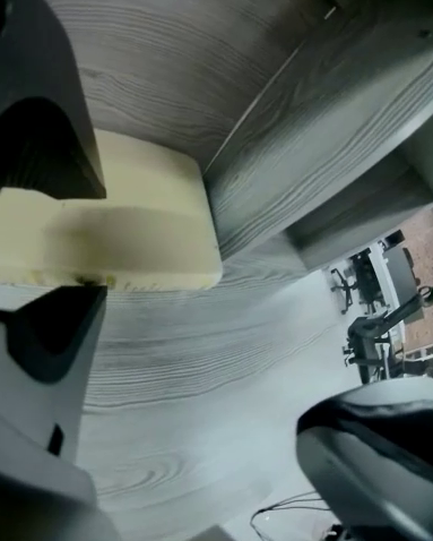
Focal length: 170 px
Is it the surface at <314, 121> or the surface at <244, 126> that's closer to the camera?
surface at <314, 121>
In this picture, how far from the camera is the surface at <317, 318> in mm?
311
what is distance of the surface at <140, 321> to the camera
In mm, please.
138
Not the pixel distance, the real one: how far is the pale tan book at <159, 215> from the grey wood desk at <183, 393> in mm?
159
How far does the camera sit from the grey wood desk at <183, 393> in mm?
139
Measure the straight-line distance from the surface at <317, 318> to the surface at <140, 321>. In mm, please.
314
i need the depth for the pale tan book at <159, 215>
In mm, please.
130
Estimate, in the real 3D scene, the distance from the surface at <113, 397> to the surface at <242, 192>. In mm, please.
207
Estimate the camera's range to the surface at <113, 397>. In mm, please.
106
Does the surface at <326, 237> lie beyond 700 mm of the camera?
no
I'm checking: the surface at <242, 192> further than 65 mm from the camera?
yes
